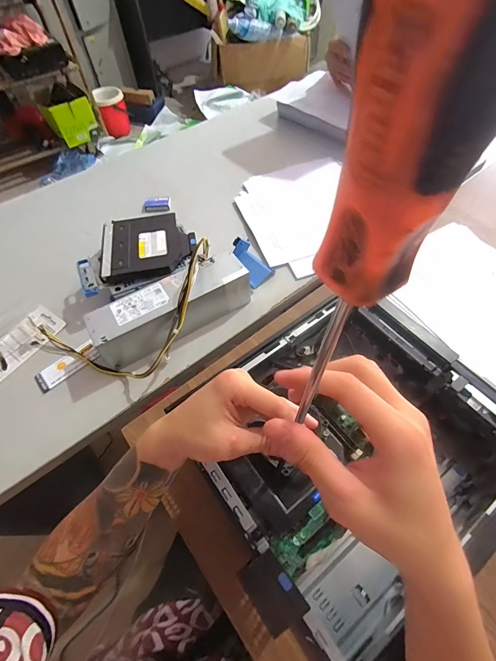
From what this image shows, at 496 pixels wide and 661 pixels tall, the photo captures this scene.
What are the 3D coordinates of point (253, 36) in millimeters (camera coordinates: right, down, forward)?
(36, -2012, 2182)

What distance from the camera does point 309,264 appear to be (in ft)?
1.895

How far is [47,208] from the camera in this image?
80.9 cm

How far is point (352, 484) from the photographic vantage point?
17.5cm

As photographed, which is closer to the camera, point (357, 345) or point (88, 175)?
point (357, 345)

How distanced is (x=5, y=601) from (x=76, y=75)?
2657mm

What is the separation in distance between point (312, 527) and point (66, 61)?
2611mm

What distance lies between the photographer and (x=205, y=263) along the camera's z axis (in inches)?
19.65

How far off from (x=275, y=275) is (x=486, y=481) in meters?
0.408

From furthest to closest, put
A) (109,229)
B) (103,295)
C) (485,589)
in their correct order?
(109,229)
(103,295)
(485,589)

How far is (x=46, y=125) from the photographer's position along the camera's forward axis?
1969 millimetres

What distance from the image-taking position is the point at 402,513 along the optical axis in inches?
6.63

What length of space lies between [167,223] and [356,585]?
0.563m

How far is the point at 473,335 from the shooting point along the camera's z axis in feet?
1.680

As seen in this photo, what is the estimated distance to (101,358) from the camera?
1.588 ft

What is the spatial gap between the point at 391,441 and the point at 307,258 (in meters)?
0.458

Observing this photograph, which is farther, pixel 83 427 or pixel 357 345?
pixel 357 345

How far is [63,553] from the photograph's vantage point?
297 millimetres

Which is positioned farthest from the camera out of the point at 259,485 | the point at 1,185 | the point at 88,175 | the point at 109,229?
the point at 1,185

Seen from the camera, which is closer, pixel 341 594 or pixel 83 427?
pixel 341 594

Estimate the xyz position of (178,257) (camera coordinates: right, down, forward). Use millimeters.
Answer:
(-114, -120, 526)

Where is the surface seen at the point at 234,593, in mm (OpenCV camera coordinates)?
(-14, 283, 344)

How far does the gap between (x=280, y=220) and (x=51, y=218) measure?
0.611 metres
